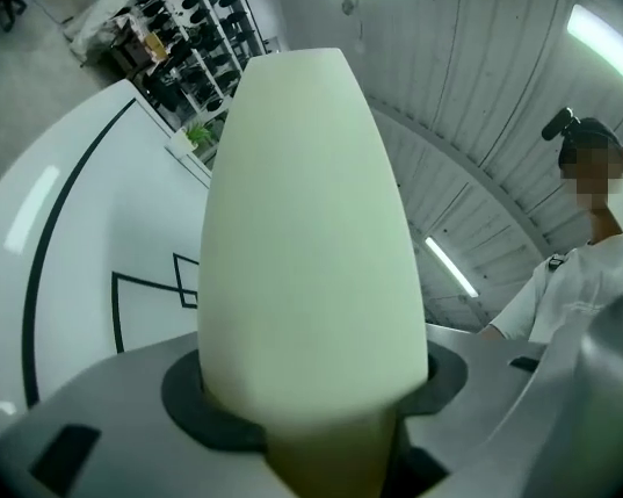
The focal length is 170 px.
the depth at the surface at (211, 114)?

2.293 m

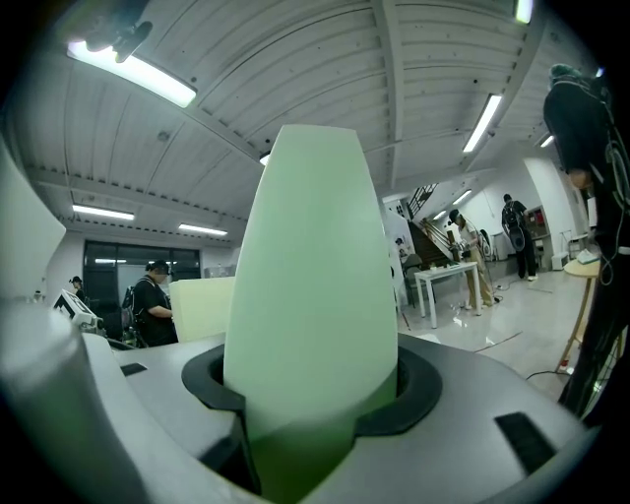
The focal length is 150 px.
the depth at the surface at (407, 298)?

2.903 m

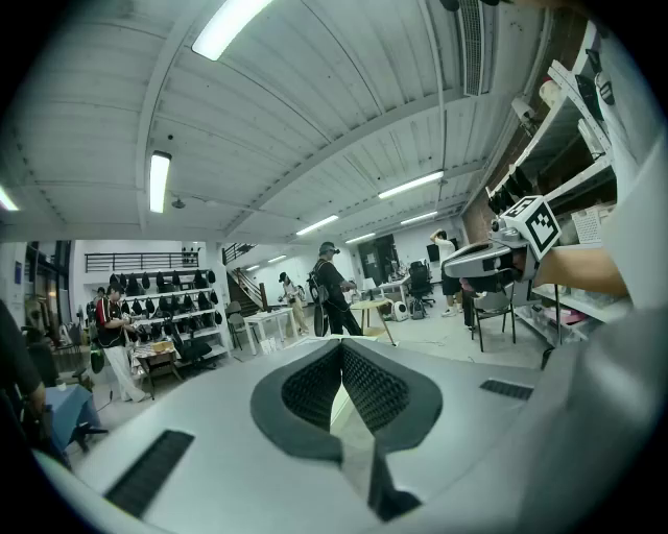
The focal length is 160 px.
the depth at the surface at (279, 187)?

2.345 m

